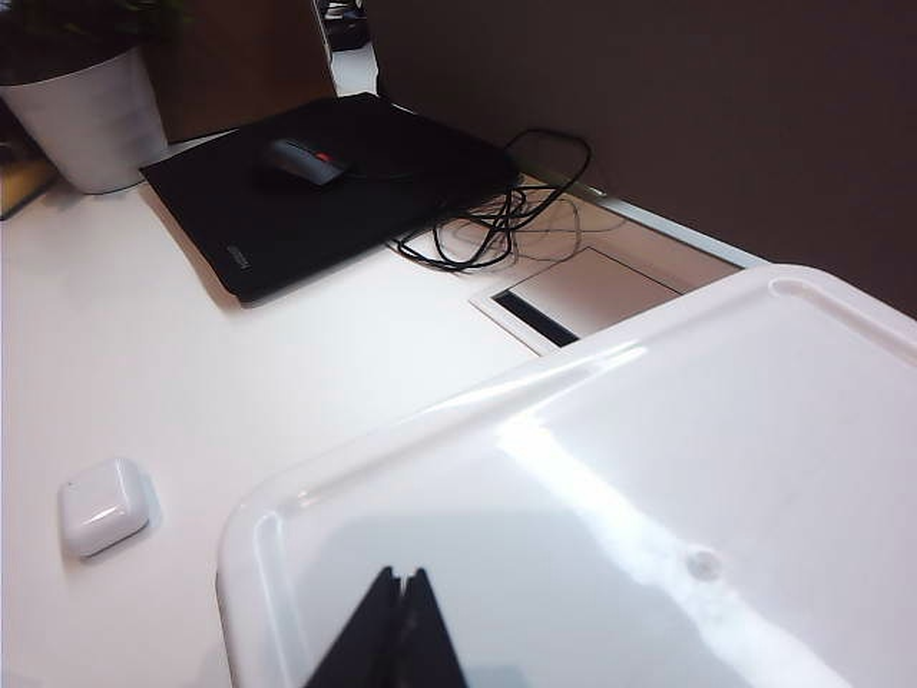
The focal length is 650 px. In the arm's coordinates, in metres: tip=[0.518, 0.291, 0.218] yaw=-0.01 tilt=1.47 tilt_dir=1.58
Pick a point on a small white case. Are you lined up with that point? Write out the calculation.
Small white case: pixel (103, 505)
Where the gripper would land if it went straight down: below the image
Offset right in the image: about -0.210 m
Offset up in the image: about 0.168 m
Image right, in the arm's axes = (cos(yaw), sin(yaw)) = (cos(-0.01), sin(-0.01)) = (1.000, -0.010)
Image up, in the arm's axes = (-sin(yaw), cos(yaw)) = (0.010, 1.000)
Move = offset right * image right + offset up * image up = -0.210 * (1.000, -0.010) + 0.168 * (0.010, 1.000) = (-0.208, 0.170) m
Target = tip + move = (0.518, 0.291) + (-0.208, 0.170) = (0.310, 0.461) m
Length of the move = sqrt((-0.208)^2 + 0.170^2) = 0.269 m
Lined up (within 0.02 m)? 0.269 >= 0.02, so no
